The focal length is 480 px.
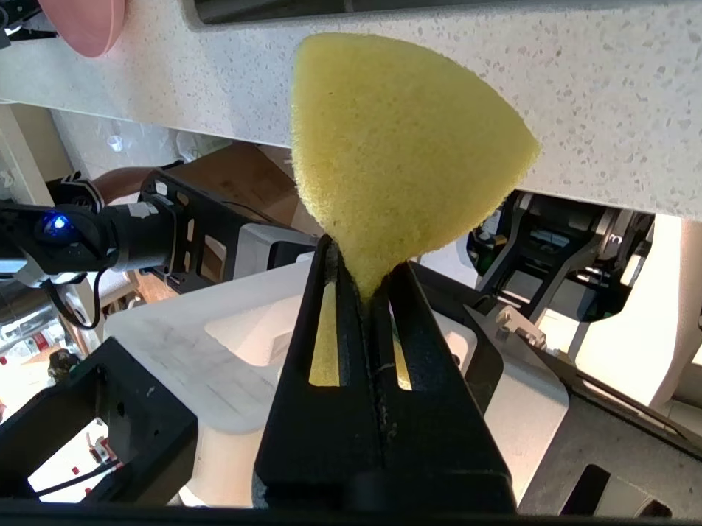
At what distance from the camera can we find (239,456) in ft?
0.776

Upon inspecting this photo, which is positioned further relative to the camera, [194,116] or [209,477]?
[194,116]

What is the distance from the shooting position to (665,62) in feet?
0.735

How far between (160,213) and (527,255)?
72.4 cm

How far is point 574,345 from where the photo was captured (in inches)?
43.06

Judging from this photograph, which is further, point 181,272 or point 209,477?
point 181,272

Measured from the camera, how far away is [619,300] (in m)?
0.995

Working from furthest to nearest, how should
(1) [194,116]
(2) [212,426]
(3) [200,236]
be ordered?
(3) [200,236] → (1) [194,116] → (2) [212,426]

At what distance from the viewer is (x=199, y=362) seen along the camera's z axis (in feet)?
0.901

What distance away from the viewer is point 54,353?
1.598 meters

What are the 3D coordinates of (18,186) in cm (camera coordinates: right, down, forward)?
(-80.4, -18.6, 108.3)

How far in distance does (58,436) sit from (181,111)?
1.125ft

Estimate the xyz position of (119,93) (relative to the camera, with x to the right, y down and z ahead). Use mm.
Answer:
(-280, -206, 553)

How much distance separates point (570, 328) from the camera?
109.3cm

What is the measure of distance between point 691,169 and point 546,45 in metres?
0.092

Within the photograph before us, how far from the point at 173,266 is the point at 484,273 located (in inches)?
25.95

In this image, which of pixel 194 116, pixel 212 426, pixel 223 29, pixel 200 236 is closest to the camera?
pixel 212 426

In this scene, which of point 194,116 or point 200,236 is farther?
point 200,236

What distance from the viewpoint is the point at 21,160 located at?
1031mm

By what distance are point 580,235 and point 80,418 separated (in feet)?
3.046

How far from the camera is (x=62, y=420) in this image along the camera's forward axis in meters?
0.264

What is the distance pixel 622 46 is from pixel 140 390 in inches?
11.69

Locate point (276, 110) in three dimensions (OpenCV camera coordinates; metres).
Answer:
(-0.062, -0.128, 0.395)
